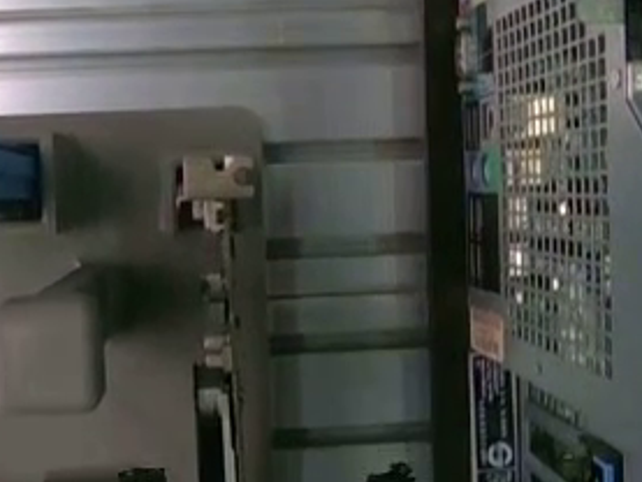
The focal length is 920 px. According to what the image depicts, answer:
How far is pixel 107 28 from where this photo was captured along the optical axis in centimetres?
36.8

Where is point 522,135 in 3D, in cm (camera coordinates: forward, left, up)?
(30.8, -6.6, 3.5)

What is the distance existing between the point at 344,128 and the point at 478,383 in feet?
0.385

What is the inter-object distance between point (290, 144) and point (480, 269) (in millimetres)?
93

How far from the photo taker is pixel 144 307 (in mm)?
371

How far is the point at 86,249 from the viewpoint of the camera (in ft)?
1.201

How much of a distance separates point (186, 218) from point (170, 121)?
49 mm

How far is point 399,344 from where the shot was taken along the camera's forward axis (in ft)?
1.285

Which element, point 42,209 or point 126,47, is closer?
point 42,209

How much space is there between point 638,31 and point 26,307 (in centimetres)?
17.1

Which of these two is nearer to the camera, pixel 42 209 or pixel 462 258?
pixel 42 209

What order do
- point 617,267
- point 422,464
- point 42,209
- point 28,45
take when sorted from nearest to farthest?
point 617,267
point 42,209
point 28,45
point 422,464

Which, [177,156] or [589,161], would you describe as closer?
[589,161]

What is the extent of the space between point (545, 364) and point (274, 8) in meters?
0.181

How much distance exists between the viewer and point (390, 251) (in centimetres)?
38.9

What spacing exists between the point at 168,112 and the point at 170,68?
0.019 meters

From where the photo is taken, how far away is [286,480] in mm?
389

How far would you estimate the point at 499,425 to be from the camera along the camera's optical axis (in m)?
0.379

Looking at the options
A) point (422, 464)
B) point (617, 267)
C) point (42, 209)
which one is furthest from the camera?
point (422, 464)

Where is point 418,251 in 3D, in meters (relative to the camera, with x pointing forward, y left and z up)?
(0.390, -0.040, -0.004)

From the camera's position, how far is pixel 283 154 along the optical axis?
382 millimetres

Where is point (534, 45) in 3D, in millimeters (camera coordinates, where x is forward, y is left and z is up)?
(298, -67, 63)

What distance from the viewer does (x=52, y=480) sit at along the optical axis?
36.8 cm
